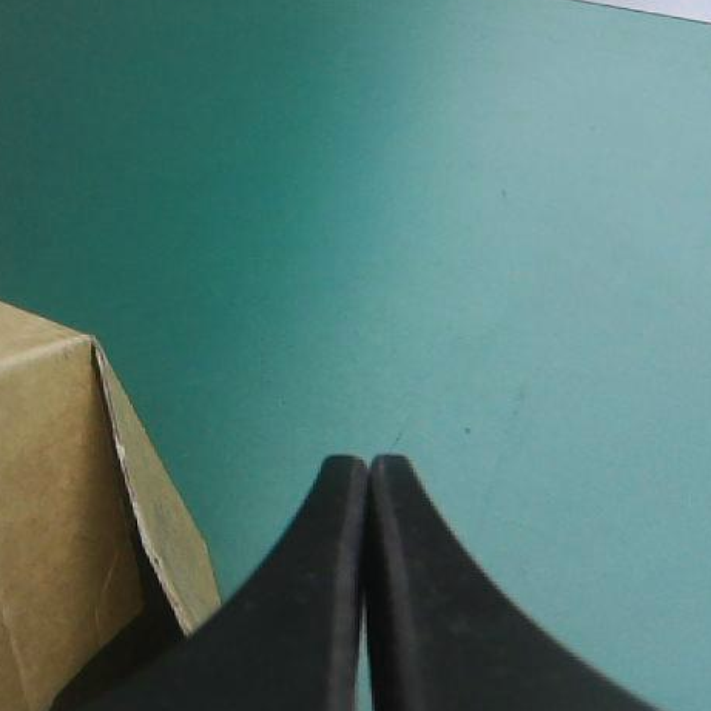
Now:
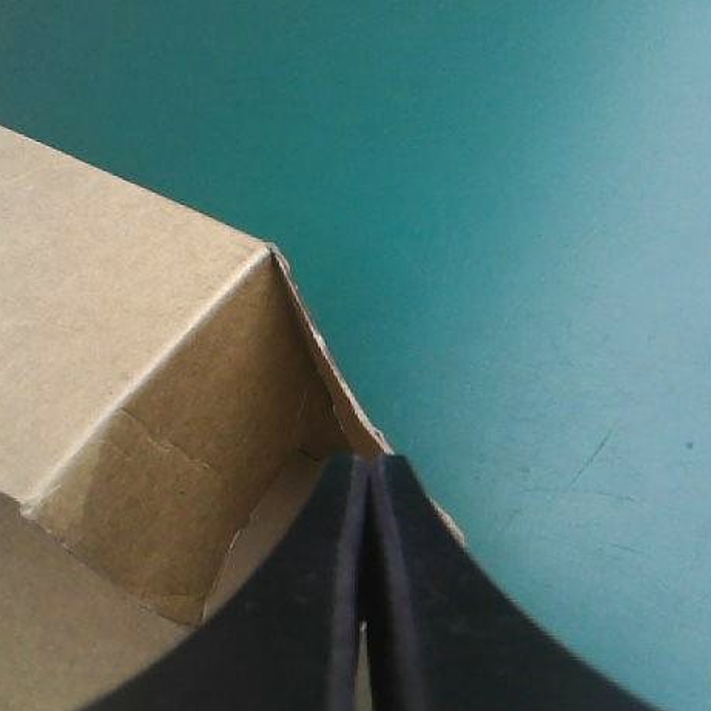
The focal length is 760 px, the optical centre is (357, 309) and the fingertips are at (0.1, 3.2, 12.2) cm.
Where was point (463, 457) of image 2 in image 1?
[279, 463]
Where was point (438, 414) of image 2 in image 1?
[253, 427]
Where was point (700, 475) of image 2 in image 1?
[478, 454]
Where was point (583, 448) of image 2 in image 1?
[383, 442]
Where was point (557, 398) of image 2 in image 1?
[358, 403]
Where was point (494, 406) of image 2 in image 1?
[304, 415]
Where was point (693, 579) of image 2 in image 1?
[481, 539]
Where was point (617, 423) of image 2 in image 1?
[409, 419]
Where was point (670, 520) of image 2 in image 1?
[458, 494]
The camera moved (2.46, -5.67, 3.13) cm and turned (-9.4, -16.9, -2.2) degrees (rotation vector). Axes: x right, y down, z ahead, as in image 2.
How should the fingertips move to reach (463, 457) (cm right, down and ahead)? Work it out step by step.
In image 1: (279, 463)
Lens distortion: small
Corrected for the turn = (279, 463) rotated by (9.4, 16.9, 2.2) degrees = (502, 338)
Disparity in y = 338 - 457 = -119 px
Pixels from centre = 338 - 309 = 29 px
Depth = (focal length * move down - pixels from centre * move ahead) / disparity = (760 * (-5.67) - 29 * 3.13) / (-119) = (-4309.2 - 90.77) / (-119) = -4399.97 / (-119) = 37.0 cm
Right of the camera = (x - centre x) * depth / focal length = (463 - 357) * 37.0 / 760 = 5.2 cm
Down from the camera = (y - centre y) * depth / focal length = (457 - 309) * 37.0 / 760 = 7.2 cm
From the fingertips = (right, down, depth) - fingertips = (5.2, 7.2, 37.0) - (0.1, 3.2, 12.2) = (5.1, 4.0, 24.8) cm
Between the fingers? no
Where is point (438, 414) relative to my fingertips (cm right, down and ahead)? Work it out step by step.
In image 1: (253, 427)
Lens distortion: small
Corrected for the turn = (253, 427) rotated by (9.4, 16.9, 2.2) degrees = (477, 301)
Disparity in y = 301 - 414 = -113 px
Pixels from centre = 301 - 309 = -8 px
Depth = (focal length * move down - pixels from centre * move ahead) / disparity = (760 * (-5.67) - (-8) * 3.13) / (-113) = (-4309.2 - (-25.04)) / (-113) = -4284.16 / (-113) = 37.9 cm
Right of the camera = (x - centre x) * depth / focal length = (438 - 357) * 37.9 / 760 = 4.0 cm
Down from the camera = (y - centre y) * depth / focal length = (414 - 309) * 37.9 / 760 = 5.2 cm
From the fingertips = (right, down, depth) - fingertips = (4.0, 5.2, 37.9) - (0.1, 3.2, 12.2) = (3.9, 2.0, 25.7) cm
Between the fingers? no
